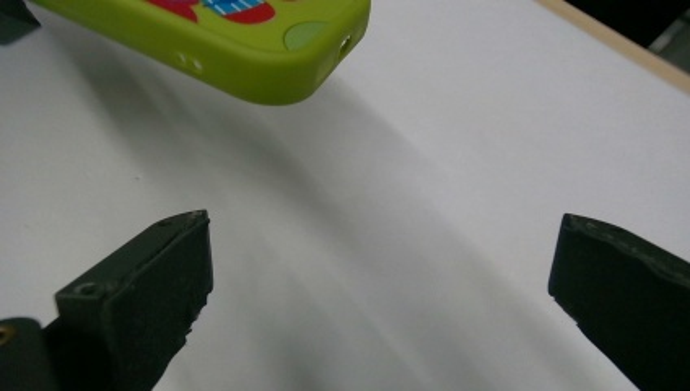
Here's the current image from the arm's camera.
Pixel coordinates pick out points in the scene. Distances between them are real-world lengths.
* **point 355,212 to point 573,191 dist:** 128mm
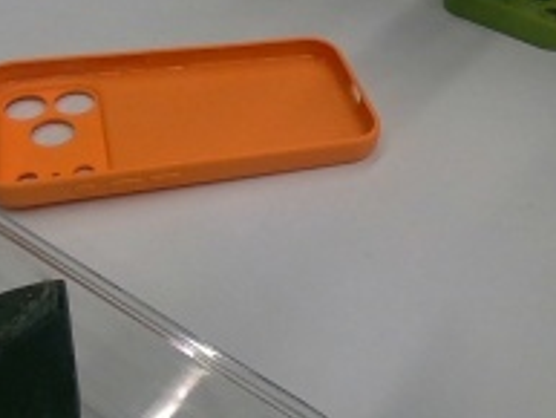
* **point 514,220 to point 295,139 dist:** 93mm
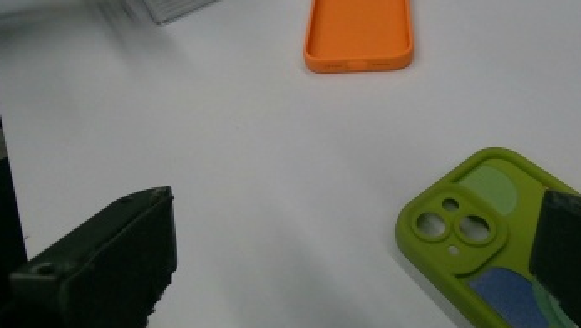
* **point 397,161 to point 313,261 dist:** 70mm
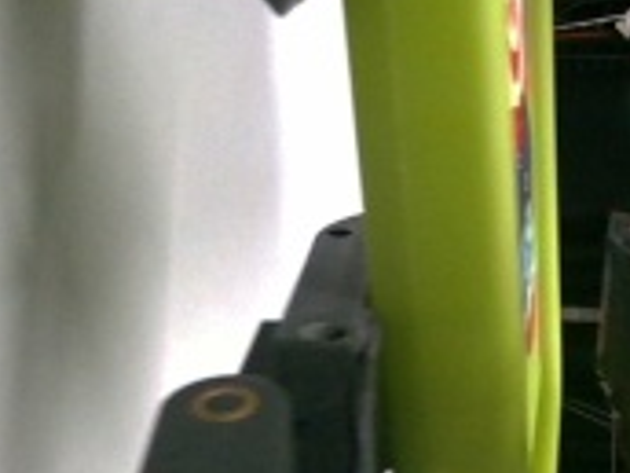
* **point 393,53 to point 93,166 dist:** 76mm
